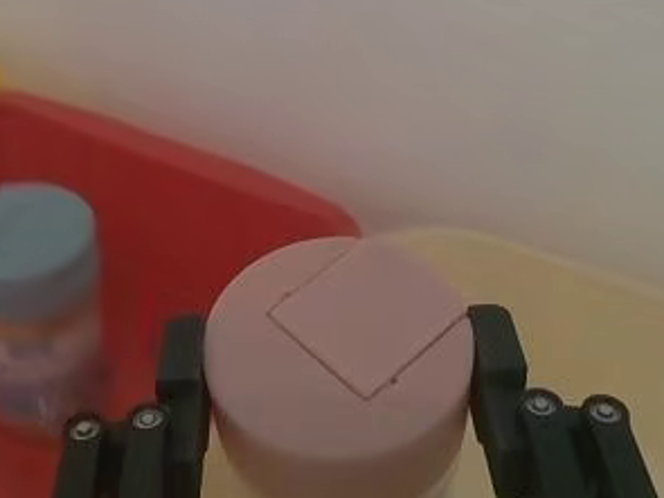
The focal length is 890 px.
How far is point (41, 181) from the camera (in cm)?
38.3
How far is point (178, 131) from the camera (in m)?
0.412
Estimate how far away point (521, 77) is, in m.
0.313
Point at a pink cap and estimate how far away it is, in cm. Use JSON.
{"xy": [336, 341], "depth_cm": 16.0}
